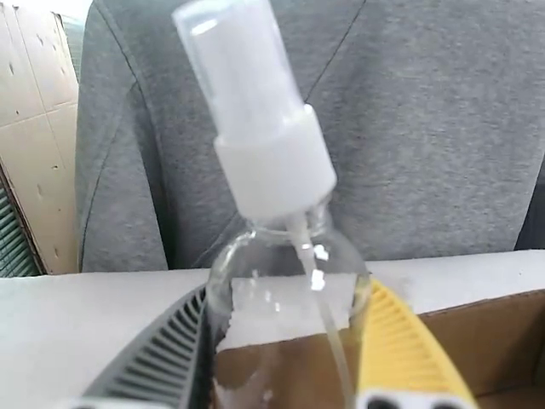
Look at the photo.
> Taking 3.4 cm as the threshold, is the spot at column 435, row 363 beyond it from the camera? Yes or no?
Yes
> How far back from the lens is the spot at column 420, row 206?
11.6 in
